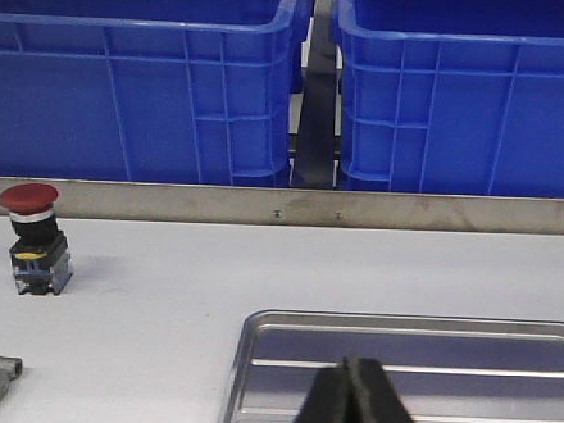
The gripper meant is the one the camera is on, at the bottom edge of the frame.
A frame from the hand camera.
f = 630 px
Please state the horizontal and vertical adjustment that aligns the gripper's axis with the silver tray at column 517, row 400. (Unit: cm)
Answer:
right: 10 / down: 16
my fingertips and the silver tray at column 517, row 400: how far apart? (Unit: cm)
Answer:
30
